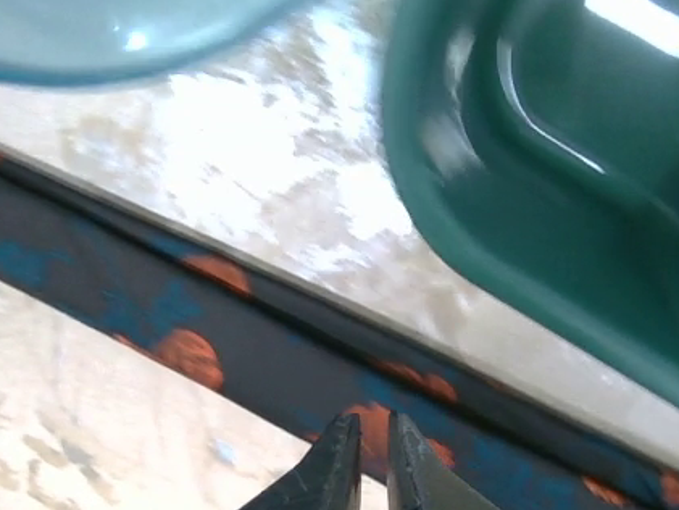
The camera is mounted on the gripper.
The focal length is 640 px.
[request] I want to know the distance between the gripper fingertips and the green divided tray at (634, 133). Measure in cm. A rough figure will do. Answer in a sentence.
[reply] The distance from the fingertips to the green divided tray at (634, 133) is 9 cm.
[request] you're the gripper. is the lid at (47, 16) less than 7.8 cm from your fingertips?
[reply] no
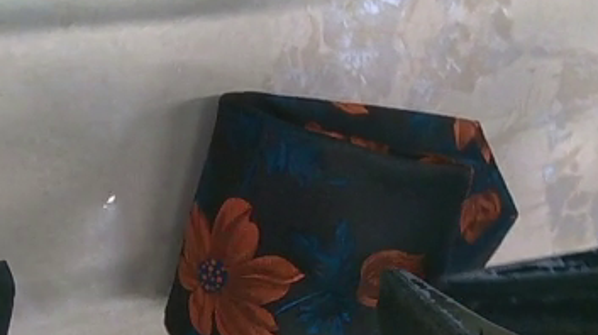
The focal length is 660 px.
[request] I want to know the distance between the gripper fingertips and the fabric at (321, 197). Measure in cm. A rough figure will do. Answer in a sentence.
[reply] The distance from the fingertips to the fabric at (321, 197) is 4 cm.
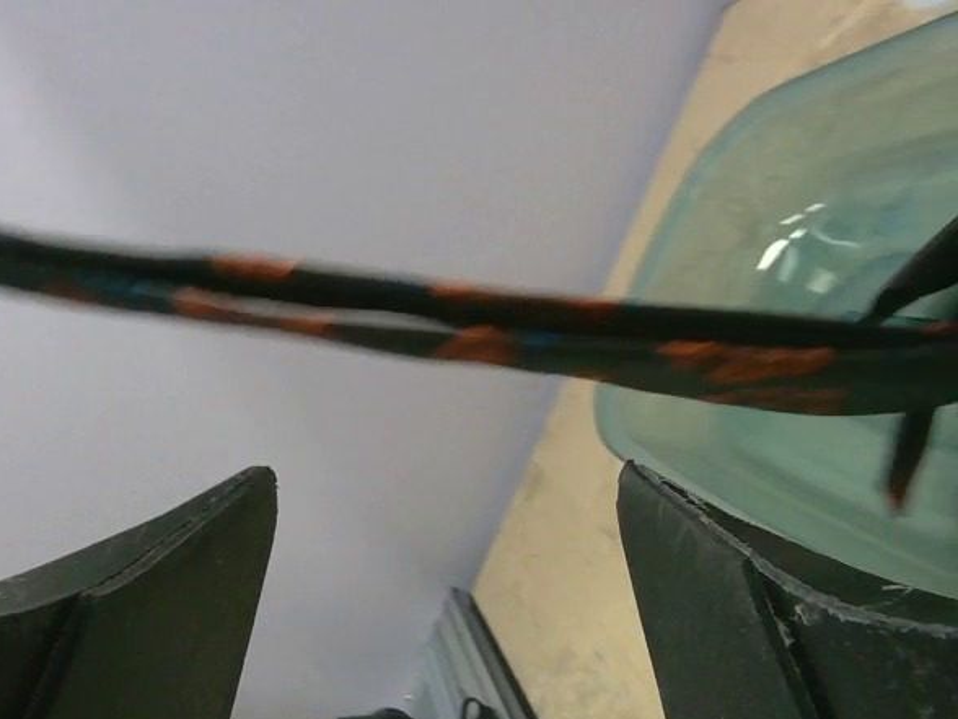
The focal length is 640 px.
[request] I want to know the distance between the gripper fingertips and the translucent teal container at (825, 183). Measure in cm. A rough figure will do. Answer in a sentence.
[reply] The distance from the fingertips to the translucent teal container at (825, 183) is 40 cm.
